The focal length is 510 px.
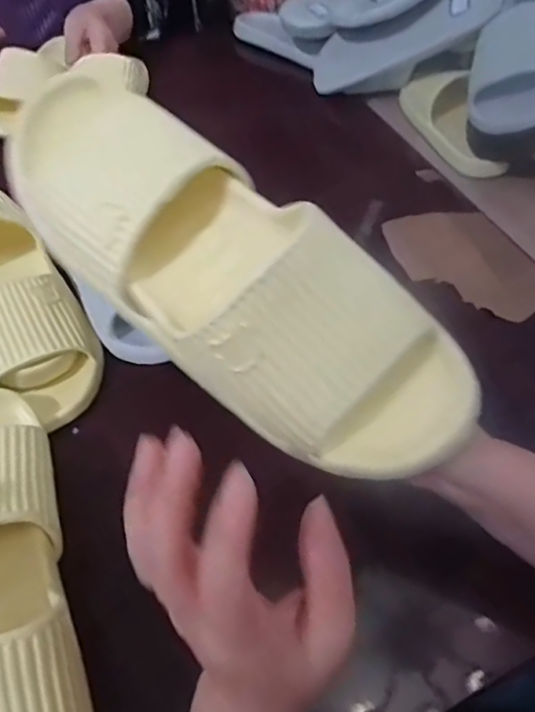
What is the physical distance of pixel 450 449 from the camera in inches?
10.12

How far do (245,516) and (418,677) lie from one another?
35.0 cm

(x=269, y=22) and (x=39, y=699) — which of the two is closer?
(x=39, y=699)

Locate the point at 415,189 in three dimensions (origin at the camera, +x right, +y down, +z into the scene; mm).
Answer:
(191, -214, 644)

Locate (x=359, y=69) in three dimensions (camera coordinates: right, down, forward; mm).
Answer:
(135, -422, 733)

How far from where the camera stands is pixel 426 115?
2.240 ft

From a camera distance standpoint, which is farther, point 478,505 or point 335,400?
point 478,505

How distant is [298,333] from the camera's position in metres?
0.236

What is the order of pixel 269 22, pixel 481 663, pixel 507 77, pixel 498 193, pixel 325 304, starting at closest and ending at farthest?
pixel 325 304
pixel 481 663
pixel 507 77
pixel 498 193
pixel 269 22

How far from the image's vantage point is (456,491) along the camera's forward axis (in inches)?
12.17

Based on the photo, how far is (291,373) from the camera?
24.2 centimetres

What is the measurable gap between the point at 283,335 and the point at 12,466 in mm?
211

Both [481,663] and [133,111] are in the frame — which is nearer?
[133,111]

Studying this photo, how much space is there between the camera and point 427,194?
638 mm

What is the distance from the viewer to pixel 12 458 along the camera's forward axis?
0.333m

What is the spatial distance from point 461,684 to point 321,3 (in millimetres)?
846

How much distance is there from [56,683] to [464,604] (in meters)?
0.333

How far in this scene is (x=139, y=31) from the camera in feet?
2.525

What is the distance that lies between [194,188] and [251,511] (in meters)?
0.187

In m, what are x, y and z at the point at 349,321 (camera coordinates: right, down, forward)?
(0.039, -0.017, 0.240)

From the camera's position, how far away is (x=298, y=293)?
0.761 ft

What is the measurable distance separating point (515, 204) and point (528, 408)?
28.1cm

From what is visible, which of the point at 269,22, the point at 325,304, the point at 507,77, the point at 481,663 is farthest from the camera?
the point at 269,22
